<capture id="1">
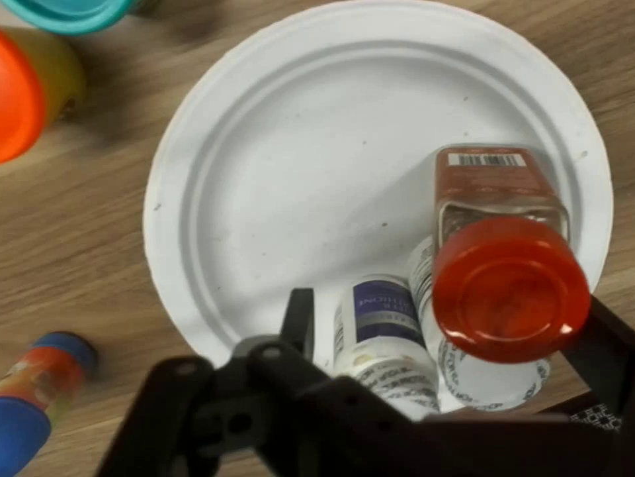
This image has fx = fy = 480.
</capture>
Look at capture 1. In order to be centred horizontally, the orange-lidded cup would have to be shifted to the right.
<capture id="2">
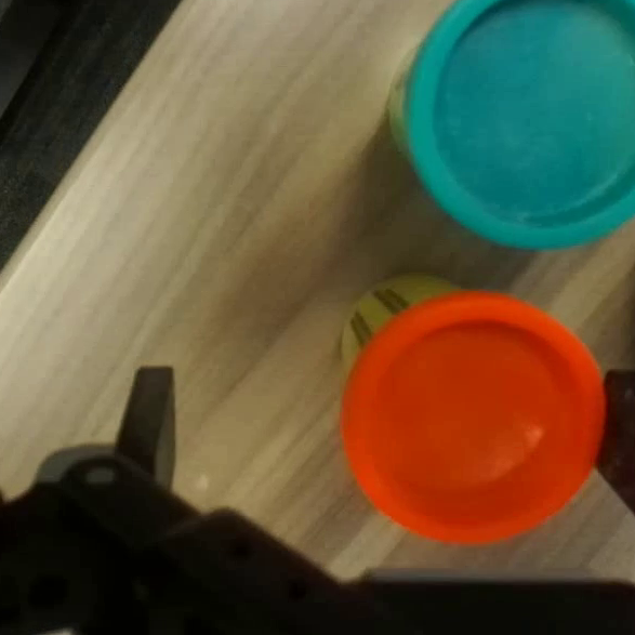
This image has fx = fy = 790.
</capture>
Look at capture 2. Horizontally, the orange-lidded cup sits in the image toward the right.
